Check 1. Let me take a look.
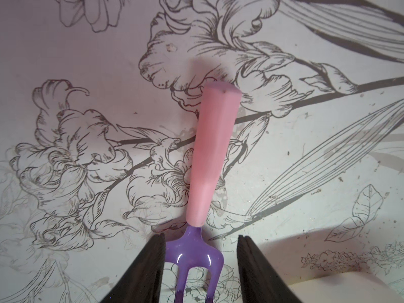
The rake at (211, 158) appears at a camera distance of 116mm.
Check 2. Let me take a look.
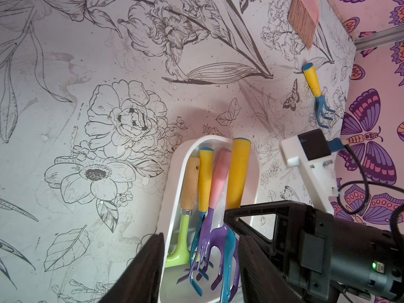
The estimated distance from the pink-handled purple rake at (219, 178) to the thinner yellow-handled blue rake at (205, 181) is 28mm.
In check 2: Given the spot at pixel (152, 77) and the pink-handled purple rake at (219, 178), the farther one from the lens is the pink-handled purple rake at (219, 178).
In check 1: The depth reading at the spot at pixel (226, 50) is 113mm.
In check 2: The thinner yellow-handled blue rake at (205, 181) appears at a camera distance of 285mm.
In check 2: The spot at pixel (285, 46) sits 399mm from the camera.
